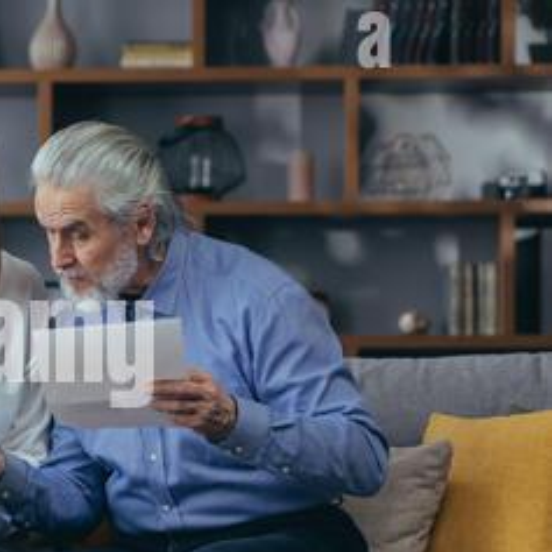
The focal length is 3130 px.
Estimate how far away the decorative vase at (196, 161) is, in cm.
854.5
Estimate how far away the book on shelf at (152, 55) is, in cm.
851.3
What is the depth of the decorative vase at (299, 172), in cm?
854.5
